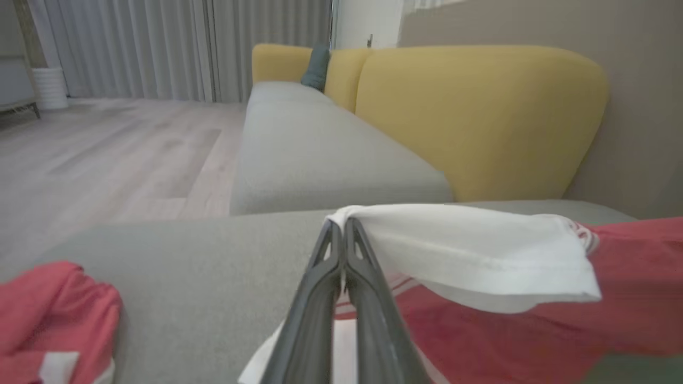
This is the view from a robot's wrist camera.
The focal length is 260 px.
1. is the camera less than 1 m away from the yellow backrest located at x=479, y=118
Return a boolean.
True
2. From the viewpoint of this shot, is the pale wood floor located at x=107, y=149 under 0.9 m away? Return a boolean.
False
3. Compare the depth of point x=429, y=70 and point x=112, y=126. Which is farther? Answer in a sentence.
The more distant is point x=112, y=126.
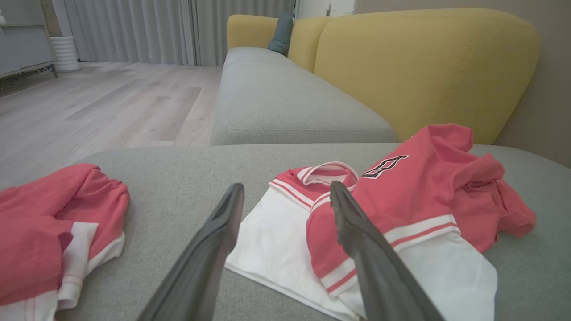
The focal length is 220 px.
4. is the camera less than 0.08 m away from point x=230, y=277
Return a boolean.
False
5. From the viewpoint of this shot, is point x=422, y=174 under 0.6 m away? Return a boolean.
True
6. Compare the depth of point x=285, y=142 and point x=139, y=264. Which is farther? Answer in a sentence.
The more distant is point x=285, y=142.
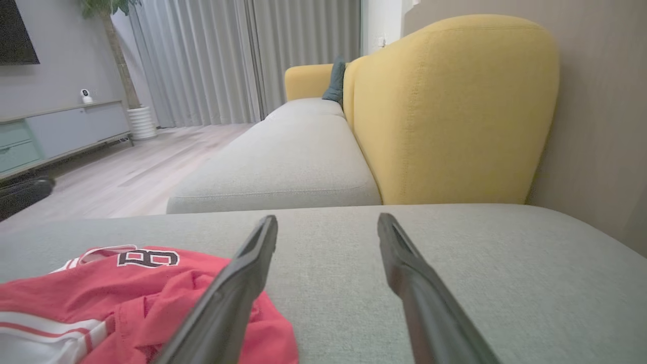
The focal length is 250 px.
7. is the camera less than 0.1 m away from point x=495, y=255
Return a boolean.
False
8. From the viewpoint of this shot, is point x=511, y=121 under 0.9 m away? Return a boolean.
True
9. Compare the depth of point x=351, y=107 and point x=314, y=80. Which is farther? Answer in a sentence.
The more distant is point x=314, y=80.
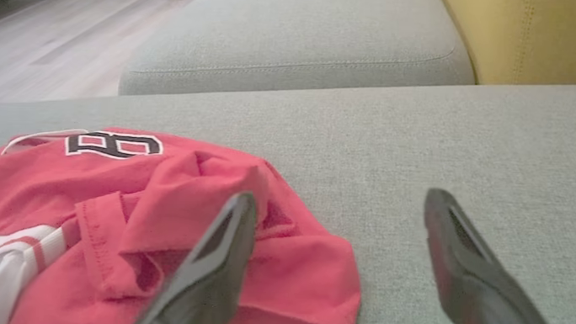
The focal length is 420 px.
10. is the camera less than 0.8 m away from point x=567, y=32
Return a boolean.
True
11. From the viewpoint of this shot, is the garment located at x=46, y=195 under 0.2 m away? Return a boolean.
False
12. Compare the depth of point x=248, y=321 and point x=265, y=103. Which is farther? Answer in a sentence.
The more distant is point x=265, y=103.
